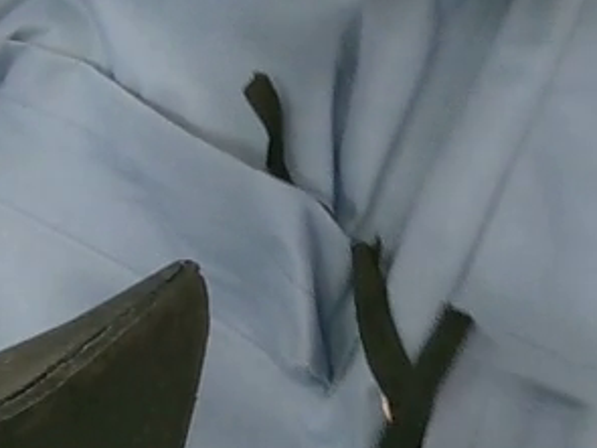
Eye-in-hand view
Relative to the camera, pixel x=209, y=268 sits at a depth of 10.3 in.
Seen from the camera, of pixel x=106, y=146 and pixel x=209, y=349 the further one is pixel x=106, y=146.
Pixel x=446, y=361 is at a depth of 7.6 in.
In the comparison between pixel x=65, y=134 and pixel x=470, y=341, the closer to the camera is pixel x=470, y=341.
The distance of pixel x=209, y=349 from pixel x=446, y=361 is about 3.3 in.
